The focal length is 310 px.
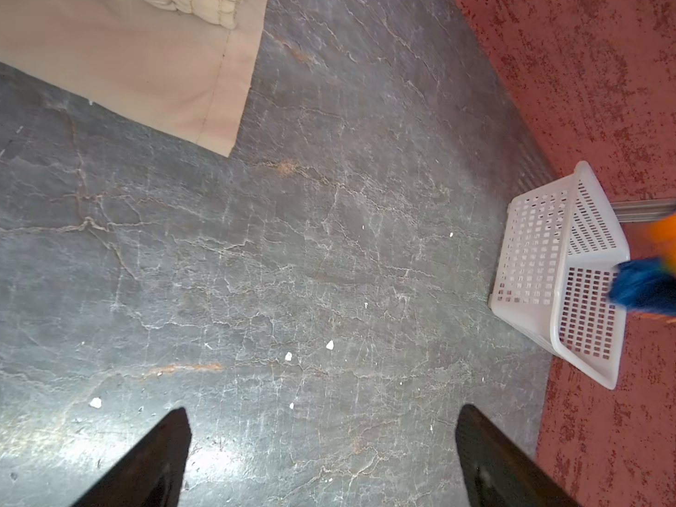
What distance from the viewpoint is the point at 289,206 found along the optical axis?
0.283m

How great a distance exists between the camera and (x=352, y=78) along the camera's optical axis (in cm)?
32.7

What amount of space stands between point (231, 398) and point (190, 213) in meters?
0.144

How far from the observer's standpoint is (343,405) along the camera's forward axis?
0.331 meters

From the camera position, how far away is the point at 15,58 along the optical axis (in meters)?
0.166

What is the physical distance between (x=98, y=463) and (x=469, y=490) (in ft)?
0.761

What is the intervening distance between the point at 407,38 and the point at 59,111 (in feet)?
1.193

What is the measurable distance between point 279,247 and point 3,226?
6.95 inches

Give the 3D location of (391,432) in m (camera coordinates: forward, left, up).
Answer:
(0.379, -0.063, -0.199)

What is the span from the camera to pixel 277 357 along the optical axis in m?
0.279

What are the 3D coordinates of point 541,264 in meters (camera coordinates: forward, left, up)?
(0.455, -0.286, -0.014)

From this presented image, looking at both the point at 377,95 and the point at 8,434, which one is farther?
the point at 377,95

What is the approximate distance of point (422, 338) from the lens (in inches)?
16.29

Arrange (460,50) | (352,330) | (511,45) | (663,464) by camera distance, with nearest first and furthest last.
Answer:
(352,330), (460,50), (511,45), (663,464)

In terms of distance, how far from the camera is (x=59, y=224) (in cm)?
18.2

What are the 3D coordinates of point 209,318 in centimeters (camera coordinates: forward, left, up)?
(24.1, 10.1, -4.7)

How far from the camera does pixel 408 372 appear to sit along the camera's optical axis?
39.7 centimetres

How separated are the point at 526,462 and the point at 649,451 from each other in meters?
0.791

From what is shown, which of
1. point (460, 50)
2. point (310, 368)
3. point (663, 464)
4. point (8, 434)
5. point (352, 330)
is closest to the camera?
point (8, 434)

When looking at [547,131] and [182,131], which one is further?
[547,131]

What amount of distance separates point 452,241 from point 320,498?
333 millimetres

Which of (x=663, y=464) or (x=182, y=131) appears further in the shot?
(x=663, y=464)

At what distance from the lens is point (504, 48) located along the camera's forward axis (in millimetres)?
509
